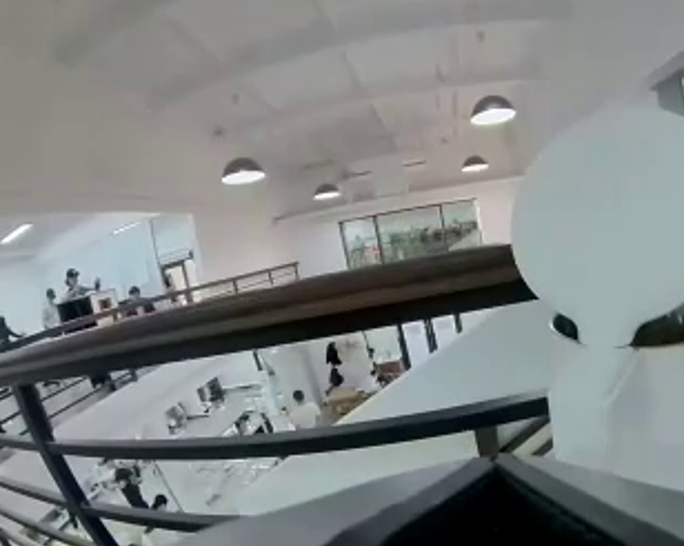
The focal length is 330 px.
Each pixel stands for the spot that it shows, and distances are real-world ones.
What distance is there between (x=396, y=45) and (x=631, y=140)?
457.7 centimetres

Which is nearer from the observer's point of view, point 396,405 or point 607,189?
point 607,189

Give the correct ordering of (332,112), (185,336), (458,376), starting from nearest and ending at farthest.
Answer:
(185,336), (458,376), (332,112)

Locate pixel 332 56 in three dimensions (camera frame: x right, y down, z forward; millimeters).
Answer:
(-296, -2690, 4038)

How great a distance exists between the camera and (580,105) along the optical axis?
3.073 metres

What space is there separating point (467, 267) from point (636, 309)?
0.262m

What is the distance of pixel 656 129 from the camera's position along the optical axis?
11.4 cm

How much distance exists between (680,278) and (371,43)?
15.024 ft

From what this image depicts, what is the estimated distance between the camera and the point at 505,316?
1.811 meters

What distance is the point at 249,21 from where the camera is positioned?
3323mm

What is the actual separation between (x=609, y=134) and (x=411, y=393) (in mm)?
2018

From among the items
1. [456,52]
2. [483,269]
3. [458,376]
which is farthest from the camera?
[456,52]

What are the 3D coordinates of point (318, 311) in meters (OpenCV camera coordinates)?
(-0.030, 0.048, 0.437)

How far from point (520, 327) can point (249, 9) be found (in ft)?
12.754

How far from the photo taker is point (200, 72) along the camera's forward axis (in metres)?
4.000

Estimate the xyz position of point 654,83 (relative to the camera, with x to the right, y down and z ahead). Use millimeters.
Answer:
(2483, -1780, 1833)

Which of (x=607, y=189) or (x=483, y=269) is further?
(x=483, y=269)

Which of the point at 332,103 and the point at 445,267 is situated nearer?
the point at 445,267

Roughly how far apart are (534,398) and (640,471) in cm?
29.8

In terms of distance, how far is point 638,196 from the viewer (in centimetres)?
12.0

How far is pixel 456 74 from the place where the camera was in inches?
170.08

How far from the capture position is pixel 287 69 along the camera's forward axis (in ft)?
13.913

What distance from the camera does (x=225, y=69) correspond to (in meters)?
4.067
